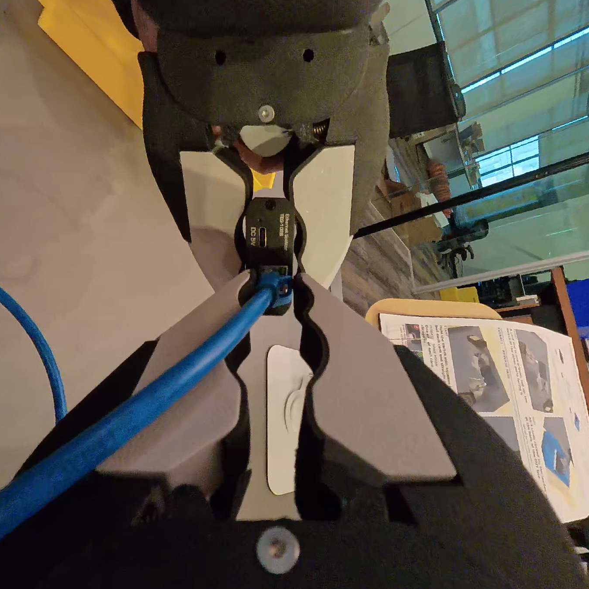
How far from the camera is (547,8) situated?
492.4 centimetres

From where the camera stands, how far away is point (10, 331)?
0.276 metres

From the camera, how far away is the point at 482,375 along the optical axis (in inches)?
20.77

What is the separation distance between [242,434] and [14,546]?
0.040 m

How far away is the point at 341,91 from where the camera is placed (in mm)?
131

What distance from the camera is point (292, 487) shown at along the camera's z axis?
21.15 inches

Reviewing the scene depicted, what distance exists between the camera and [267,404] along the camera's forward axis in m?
0.532

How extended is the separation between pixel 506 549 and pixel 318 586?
0.031m

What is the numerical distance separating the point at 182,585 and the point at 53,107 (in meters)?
0.448

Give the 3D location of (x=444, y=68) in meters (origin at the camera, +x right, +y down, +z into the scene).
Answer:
(0.529, -0.805, 1.325)

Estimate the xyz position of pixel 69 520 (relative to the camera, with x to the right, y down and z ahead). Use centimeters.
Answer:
(-3.6, 3.6, 5.3)

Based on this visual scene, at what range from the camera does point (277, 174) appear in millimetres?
703

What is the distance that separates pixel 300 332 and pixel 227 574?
625mm

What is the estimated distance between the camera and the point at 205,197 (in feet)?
0.496

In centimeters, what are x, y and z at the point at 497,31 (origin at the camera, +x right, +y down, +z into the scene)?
(280.1, -364.7, 522.2)

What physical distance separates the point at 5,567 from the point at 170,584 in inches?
1.01

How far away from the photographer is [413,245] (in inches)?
193.79
